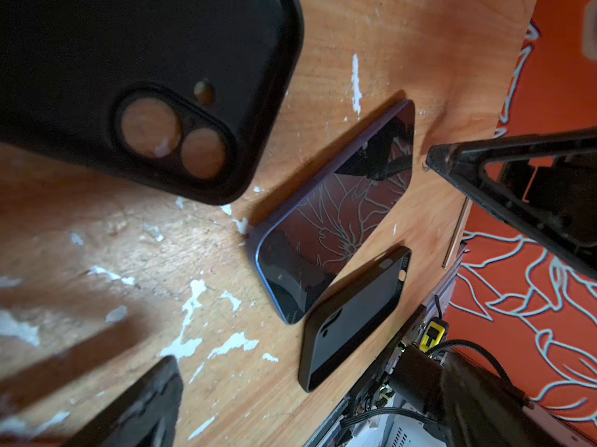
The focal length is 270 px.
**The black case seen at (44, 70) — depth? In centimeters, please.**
6.1 centimeters

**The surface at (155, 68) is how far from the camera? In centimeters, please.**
7.5 centimeters

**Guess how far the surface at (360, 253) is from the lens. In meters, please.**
0.212 meters

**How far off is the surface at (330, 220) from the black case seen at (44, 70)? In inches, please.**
4.8 inches

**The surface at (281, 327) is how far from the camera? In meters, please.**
0.167 meters

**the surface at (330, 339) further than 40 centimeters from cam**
nope

